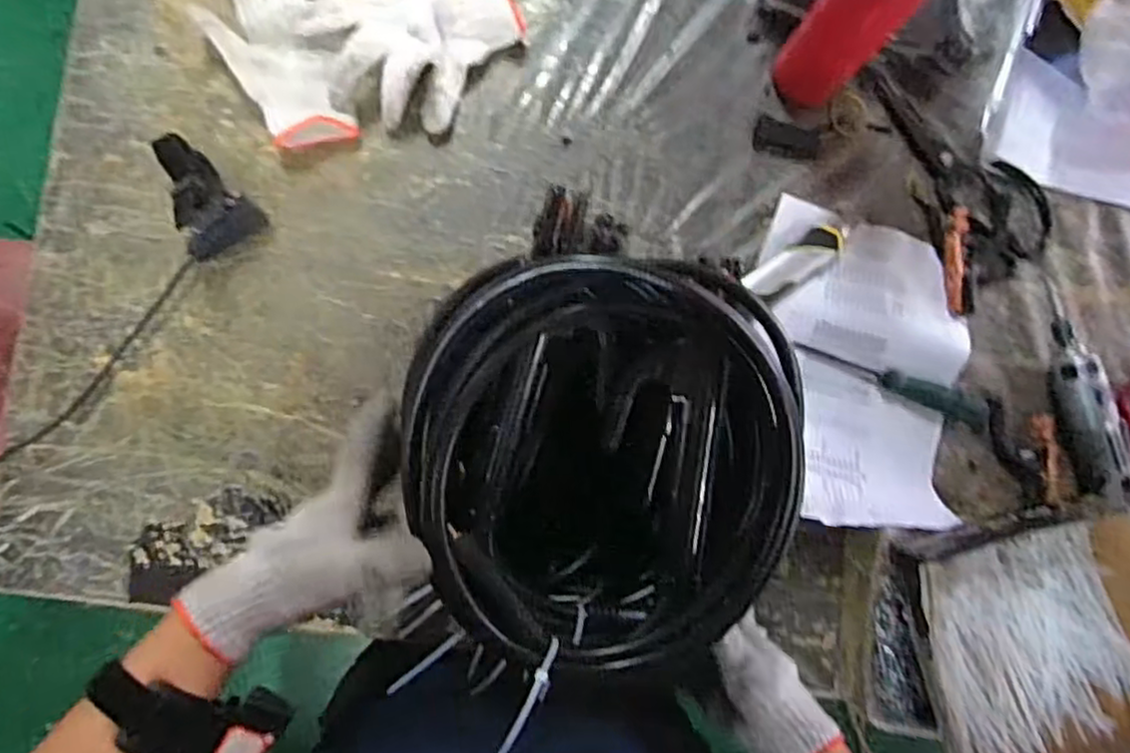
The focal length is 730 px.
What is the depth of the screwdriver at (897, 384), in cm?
68.4
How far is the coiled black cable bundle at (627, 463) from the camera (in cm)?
41.0
